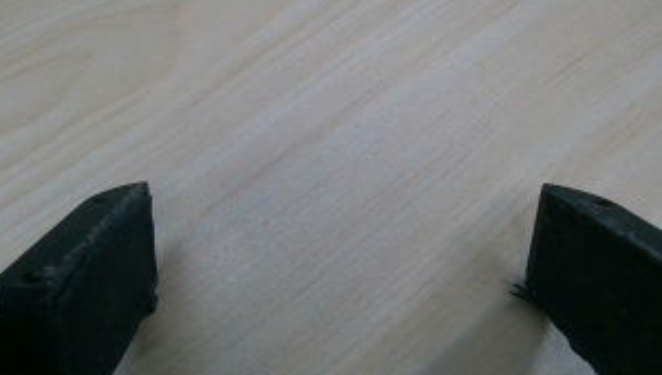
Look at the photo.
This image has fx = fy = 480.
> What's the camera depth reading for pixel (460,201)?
Depth: 118 mm.
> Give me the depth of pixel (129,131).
Maybe 121 mm.
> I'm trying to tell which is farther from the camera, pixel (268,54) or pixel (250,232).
Probably pixel (268,54).
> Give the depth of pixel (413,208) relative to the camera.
Around 116 mm.
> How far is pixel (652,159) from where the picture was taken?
It's roughly 126 mm from the lens.
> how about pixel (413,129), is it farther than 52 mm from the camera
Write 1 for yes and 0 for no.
1
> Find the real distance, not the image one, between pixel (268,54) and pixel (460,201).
They're about 67 mm apart.
